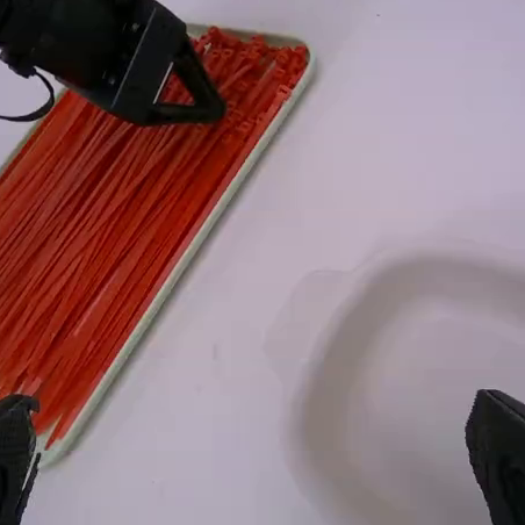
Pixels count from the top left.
What's the camera depth reading for the tray at pixel x=116, y=366? Tell me briefly.
Looks like 11.8 inches.
Looking down from my wrist, is the tray at pixel x=116, y=366 off to my left? Return a boolean.
true
What forward distance along the gripper's axis separates the fingertips from the white bowl at pixel x=459, y=351? Tell me briefly.
Around 4.6 inches forward.
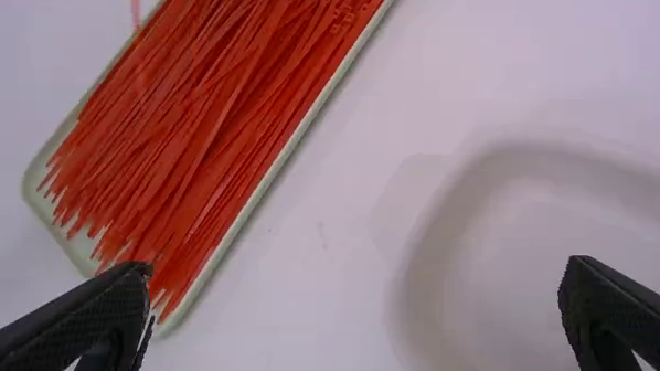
What's the camera depth reading for the white bowl at pixel x=551, y=229? Tell me briefly.
Looks like 9.3 inches.
Looking down from my wrist, is the white bowl at pixel x=551, y=229 off to my left? Return a boolean.
false
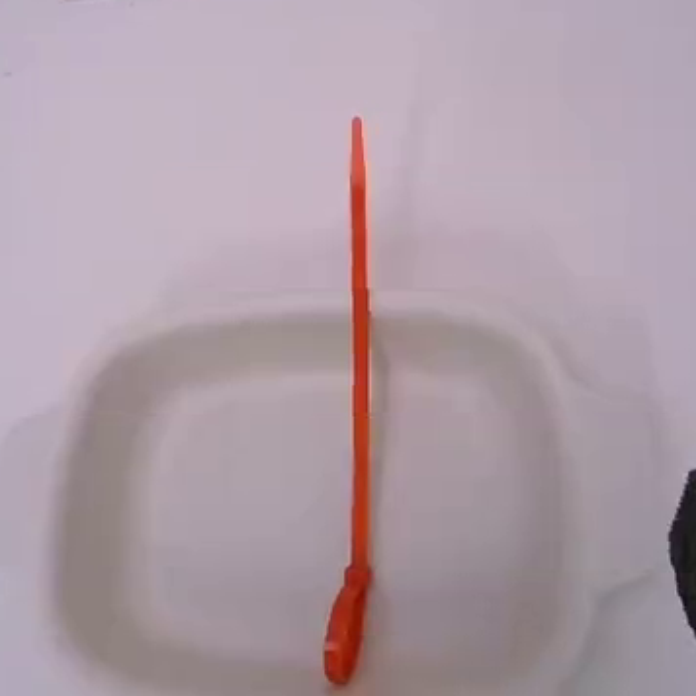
What's the camera depth reading for the dish at pixel x=198, y=511? Tell me briefly.
Looks like 12.2 inches.
Looking down from my wrist, is the dish at pixel x=198, y=511 off to my left? Return a boolean.
true
